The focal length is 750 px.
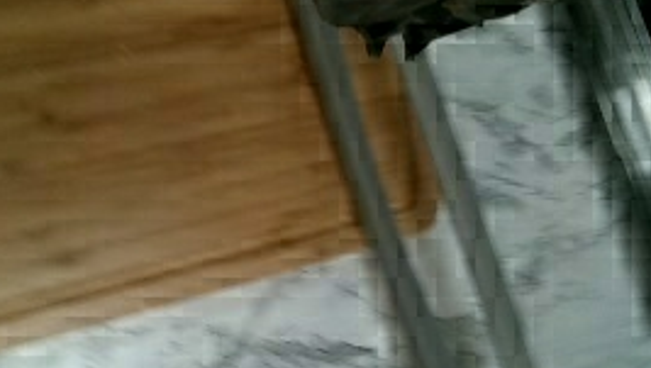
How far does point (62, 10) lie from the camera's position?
1.243 feet

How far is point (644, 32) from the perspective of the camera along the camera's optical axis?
466 millimetres

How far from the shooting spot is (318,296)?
0.425 metres

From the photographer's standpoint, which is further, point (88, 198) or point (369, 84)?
point (369, 84)

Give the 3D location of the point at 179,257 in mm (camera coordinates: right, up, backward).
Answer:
(-75, -38, -382)

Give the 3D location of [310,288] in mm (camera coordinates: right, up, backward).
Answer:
(-8, -59, -424)

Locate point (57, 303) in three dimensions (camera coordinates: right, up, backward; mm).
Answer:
(-130, -58, -358)

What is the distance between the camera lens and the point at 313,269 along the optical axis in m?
0.426

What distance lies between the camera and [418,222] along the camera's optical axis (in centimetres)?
43.2

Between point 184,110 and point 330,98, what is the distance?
0.081 metres

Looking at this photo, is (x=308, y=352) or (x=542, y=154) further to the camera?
(x=542, y=154)

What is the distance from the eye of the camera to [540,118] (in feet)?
1.627

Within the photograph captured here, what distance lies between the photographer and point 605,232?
1.645 feet

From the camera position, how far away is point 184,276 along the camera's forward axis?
381 millimetres

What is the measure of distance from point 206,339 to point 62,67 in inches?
6.35

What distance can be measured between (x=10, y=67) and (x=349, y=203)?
192mm

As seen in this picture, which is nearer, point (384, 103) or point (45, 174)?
point (45, 174)

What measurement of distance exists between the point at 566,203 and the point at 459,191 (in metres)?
0.141

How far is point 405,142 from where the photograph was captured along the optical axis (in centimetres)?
43.7

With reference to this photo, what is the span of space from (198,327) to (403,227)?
12.6cm

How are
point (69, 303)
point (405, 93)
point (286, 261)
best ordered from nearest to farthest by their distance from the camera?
point (69, 303) < point (286, 261) < point (405, 93)

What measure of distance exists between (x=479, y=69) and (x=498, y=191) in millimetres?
78

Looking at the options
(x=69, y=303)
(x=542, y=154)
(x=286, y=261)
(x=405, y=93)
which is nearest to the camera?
(x=69, y=303)
